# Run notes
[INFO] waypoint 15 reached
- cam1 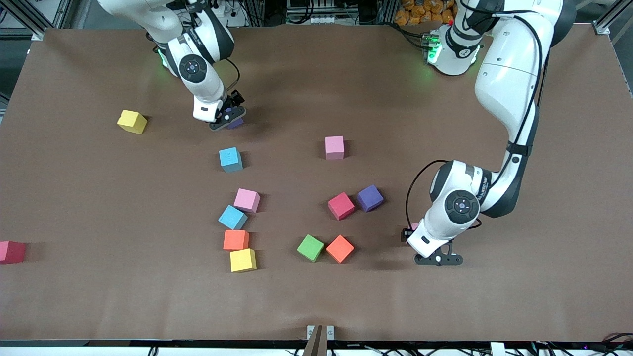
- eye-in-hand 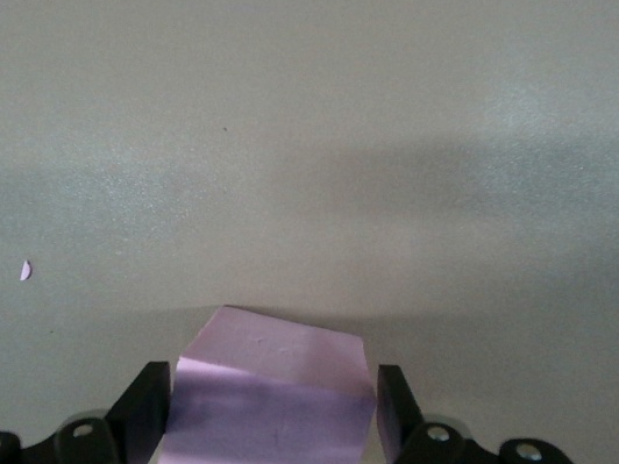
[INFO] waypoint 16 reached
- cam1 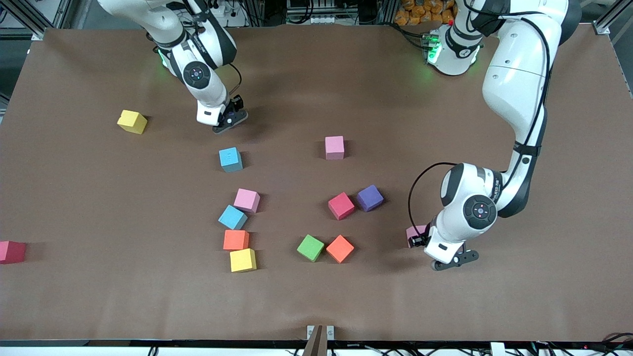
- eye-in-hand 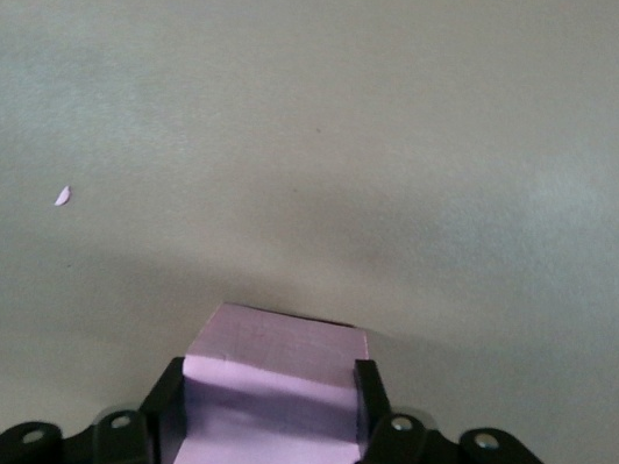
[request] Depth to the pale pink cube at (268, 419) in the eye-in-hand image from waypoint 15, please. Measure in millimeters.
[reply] about 147 mm
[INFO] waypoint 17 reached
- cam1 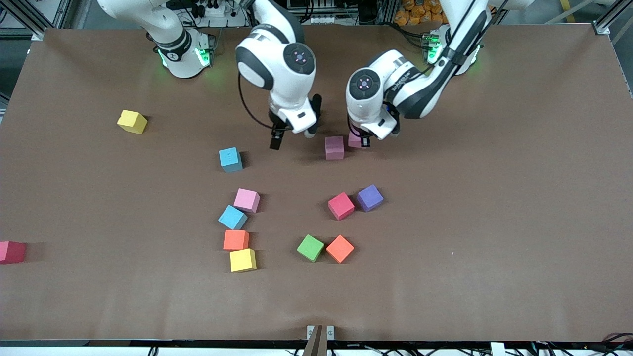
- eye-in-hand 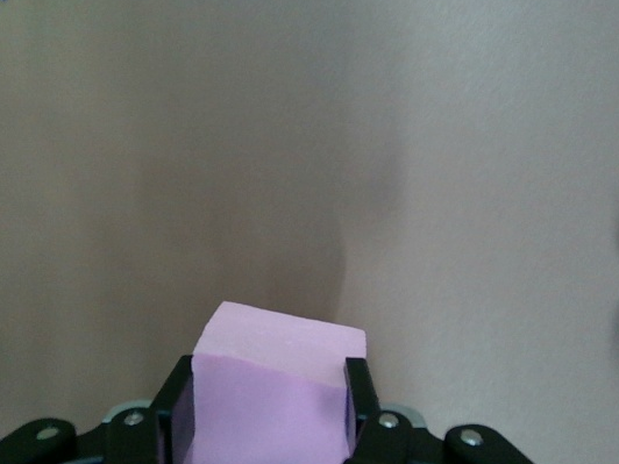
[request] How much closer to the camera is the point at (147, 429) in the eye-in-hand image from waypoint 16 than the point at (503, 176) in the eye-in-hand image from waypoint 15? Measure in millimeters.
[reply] 75 mm
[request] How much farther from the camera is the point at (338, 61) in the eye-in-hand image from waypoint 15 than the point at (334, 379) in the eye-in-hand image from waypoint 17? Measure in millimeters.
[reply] 38 mm
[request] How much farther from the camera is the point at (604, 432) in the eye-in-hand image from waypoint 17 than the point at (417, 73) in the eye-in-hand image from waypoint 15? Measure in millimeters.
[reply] 49 mm
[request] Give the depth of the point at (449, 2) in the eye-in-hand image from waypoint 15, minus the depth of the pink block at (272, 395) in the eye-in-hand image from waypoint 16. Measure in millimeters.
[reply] 44 mm
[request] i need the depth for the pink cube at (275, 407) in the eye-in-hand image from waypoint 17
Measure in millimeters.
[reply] about 147 mm
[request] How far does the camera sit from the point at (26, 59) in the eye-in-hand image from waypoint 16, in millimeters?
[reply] about 180 mm
